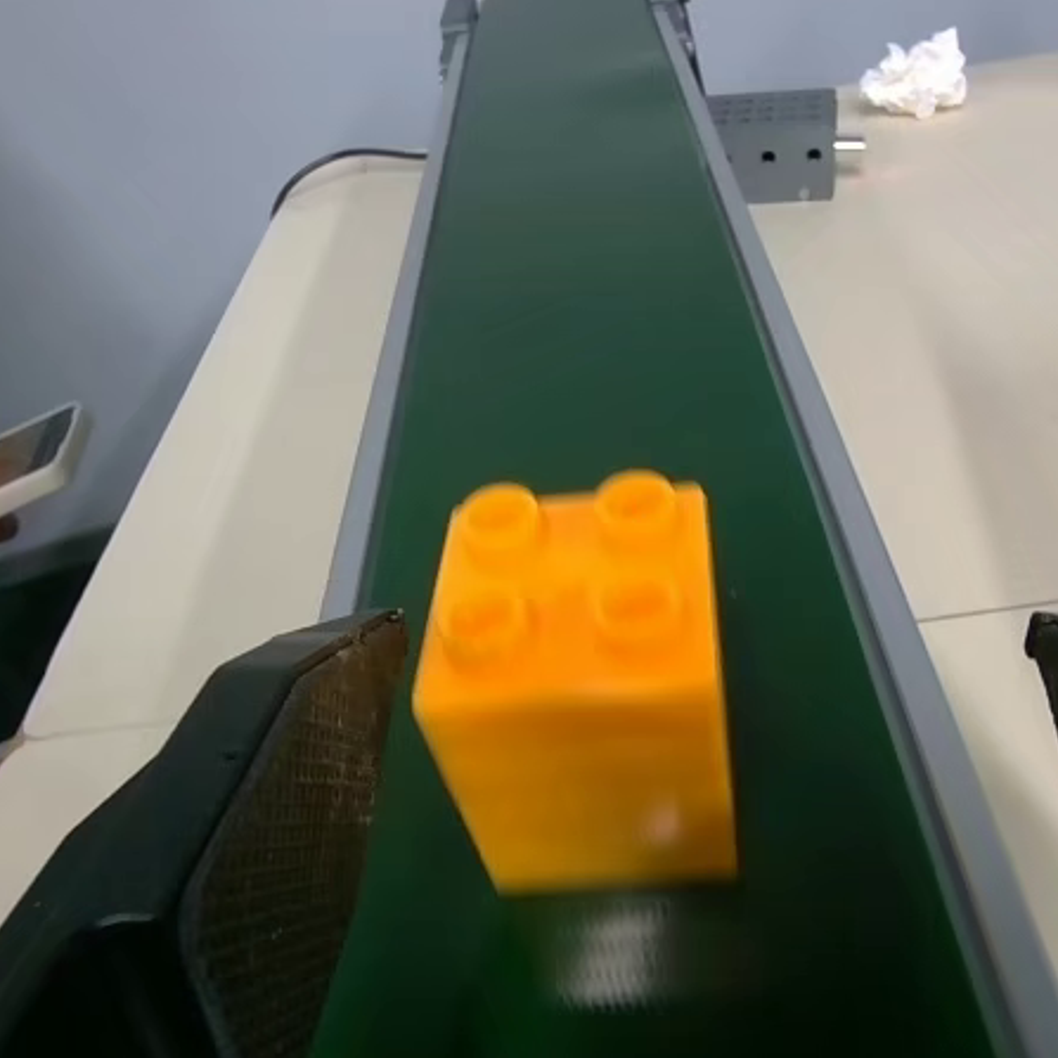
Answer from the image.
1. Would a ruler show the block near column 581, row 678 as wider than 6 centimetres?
No
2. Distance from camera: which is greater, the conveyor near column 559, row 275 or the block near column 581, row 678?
The conveyor
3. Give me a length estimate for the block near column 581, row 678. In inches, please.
Around 1.8 inches
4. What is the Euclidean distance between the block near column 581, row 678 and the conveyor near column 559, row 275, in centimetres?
Around 15.0 centimetres
